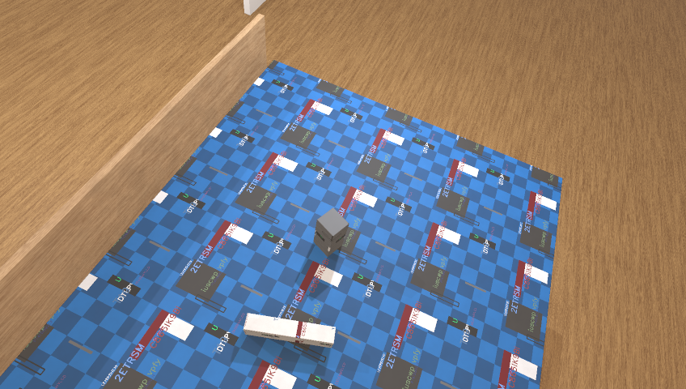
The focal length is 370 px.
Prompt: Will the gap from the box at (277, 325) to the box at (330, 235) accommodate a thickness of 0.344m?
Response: no

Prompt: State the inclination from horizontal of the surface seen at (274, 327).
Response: 0 degrees

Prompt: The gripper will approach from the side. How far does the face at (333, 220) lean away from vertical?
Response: 90 degrees

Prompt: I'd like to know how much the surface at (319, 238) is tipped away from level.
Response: 90 degrees

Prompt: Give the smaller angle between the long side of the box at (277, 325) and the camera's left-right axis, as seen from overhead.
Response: 7 degrees

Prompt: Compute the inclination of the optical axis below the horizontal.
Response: 58 degrees

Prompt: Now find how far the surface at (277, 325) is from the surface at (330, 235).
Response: 0.224m

